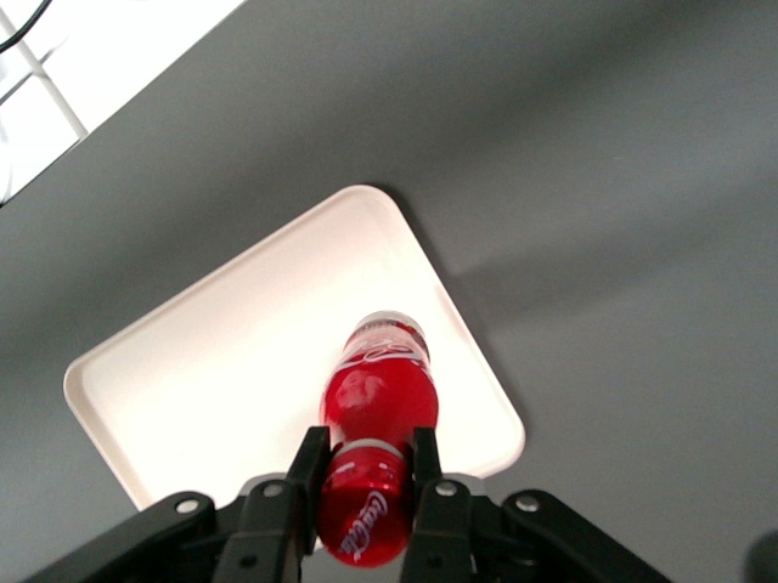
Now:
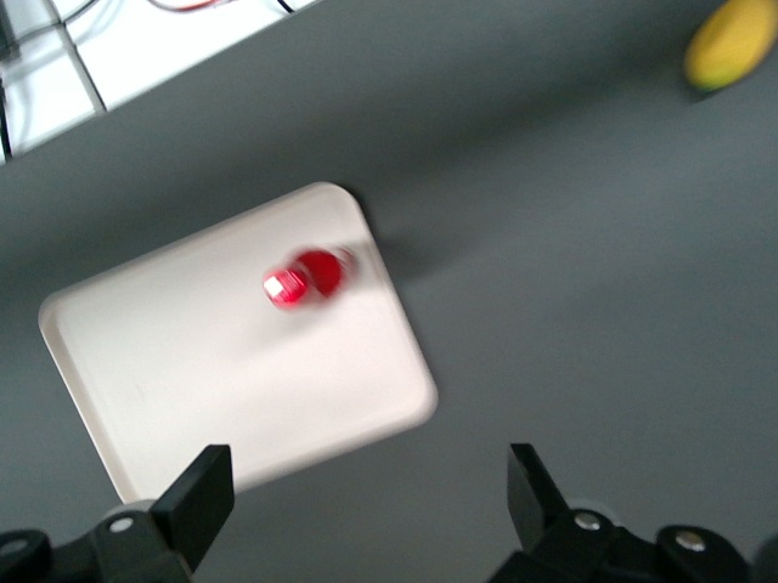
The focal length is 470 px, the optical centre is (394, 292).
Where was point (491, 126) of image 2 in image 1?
[571, 68]
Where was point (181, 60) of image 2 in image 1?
[159, 56]
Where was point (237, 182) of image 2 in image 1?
[249, 199]
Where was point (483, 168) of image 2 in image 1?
[565, 128]
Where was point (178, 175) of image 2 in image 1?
[179, 201]
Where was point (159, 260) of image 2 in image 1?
[177, 305]
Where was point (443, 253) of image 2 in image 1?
[522, 251]
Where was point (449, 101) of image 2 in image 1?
[506, 43]
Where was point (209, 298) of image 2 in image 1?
[240, 343]
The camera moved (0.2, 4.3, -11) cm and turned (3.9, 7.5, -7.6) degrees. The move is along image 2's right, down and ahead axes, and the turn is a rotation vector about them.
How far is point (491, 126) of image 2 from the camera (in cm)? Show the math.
Match in image 1: (571, 68)
Lens distortion: small
Without the rotation = (571, 68) rotated by (-3.9, -7.5, 7.6) degrees = (524, 134)
Parallax in x = 524 - 491 = 33 px
Pixels from centre = 524 - 394 = 130 px
Depth = (focal length * move right - pixels from centre * move ahead) / parallax = (470 * 0.2 - 130 * (-11)) / 33 = (94 - (-1430)) / 33 = 1524 / 33 = 46.2 cm
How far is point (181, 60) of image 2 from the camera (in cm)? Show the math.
Match in image 1: (159, 56)
Lens distortion: small
Without the rotation = (159, 56) rotated by (-3.9, -7.5, 7.6) degrees = (120, 46)
Parallax in x = 120 - 181 = -61 px
Pixels from centre = 120 - 394 = -274 px
Depth = (focal length * move right - pixels from centre * move ahead) / parallax = (470 * 0.2 - (-274) * (-11)) / (-61) = (94 - 3014) / (-61) = -2920 / (-61) = 47.9 cm
